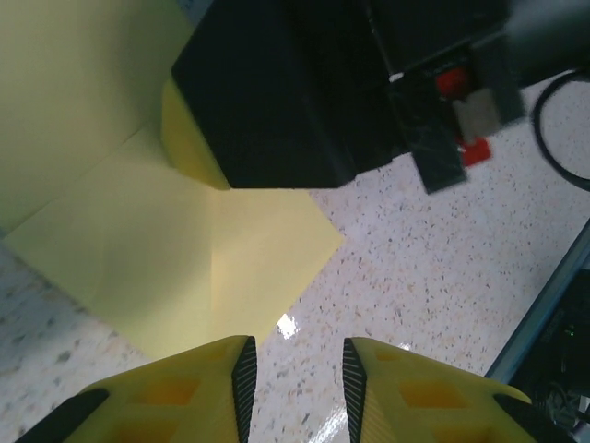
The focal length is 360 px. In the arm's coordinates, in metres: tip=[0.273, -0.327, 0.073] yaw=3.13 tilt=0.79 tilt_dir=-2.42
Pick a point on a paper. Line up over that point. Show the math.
Paper: at (85, 69)
Where the gripper would land: (207, 308)
Offset right in the picture ≈ -0.044 m
Offset up in the picture ≈ 0.084 m
Picture right, in the arm's axes = (cos(yaw), sin(yaw)) = (cos(3.13), sin(3.13)) = (-1.000, 0.012)
Picture up, in the arm's axes = (-sin(yaw), cos(yaw)) = (-0.012, -1.000)
Move = offset right · picture right + offset up · picture up = -0.044 · (-1.000, 0.012) + 0.084 · (-0.012, -1.000) = (0.043, -0.085) m
Goal = tip + move = (0.273, -0.327) + (0.043, -0.085) = (0.316, -0.412) m
Distance to move = √(0.043² + (-0.085)²) = 0.095 m
Lined up before the move (within 0.02 m)? 0.095 ≥ 0.02, so no
